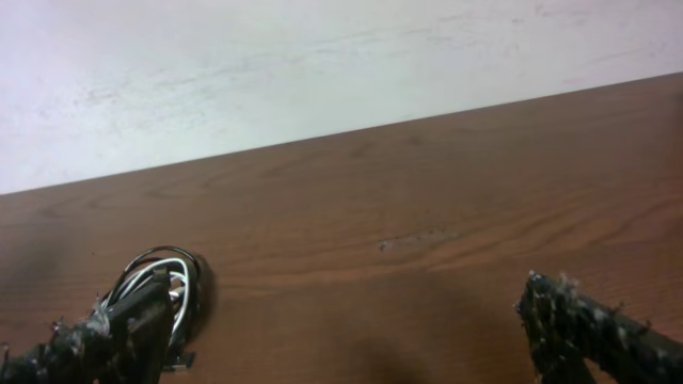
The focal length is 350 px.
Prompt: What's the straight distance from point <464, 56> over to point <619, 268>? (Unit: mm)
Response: 383

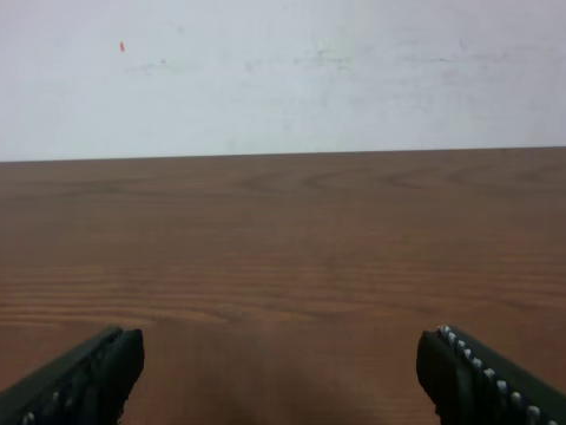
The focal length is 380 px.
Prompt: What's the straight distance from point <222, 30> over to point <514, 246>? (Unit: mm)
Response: 448

